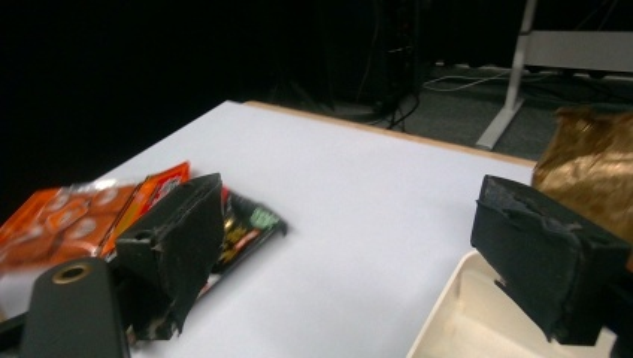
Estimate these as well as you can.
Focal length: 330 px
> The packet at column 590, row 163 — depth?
184 millimetres
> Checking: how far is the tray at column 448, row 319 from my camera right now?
269 millimetres
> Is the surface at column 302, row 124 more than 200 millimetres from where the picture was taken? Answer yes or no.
yes
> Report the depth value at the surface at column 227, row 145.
587 millimetres
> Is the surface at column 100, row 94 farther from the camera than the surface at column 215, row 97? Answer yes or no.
no
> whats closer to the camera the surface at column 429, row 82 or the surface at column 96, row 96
the surface at column 96, row 96
